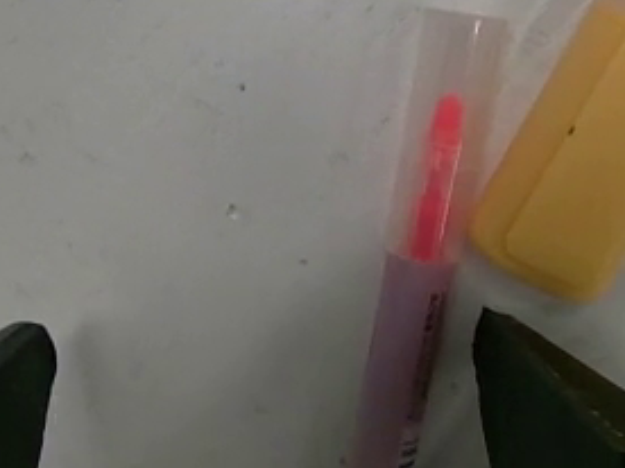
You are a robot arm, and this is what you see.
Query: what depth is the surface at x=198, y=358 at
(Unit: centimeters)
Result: Approximately 16.2 cm
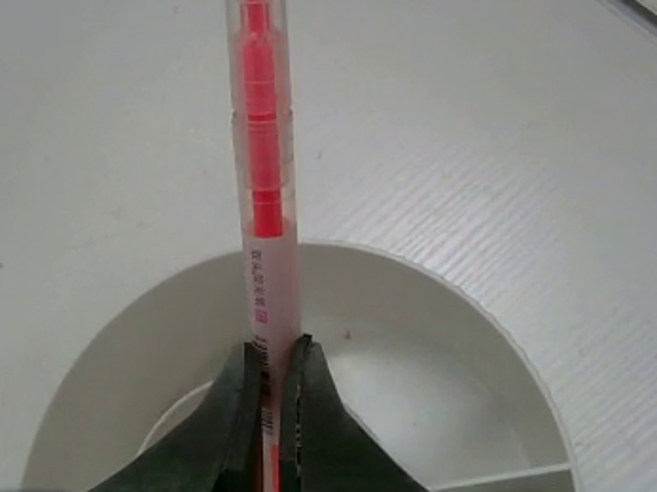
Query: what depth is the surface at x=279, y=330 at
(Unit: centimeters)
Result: Approximately 13.4 cm
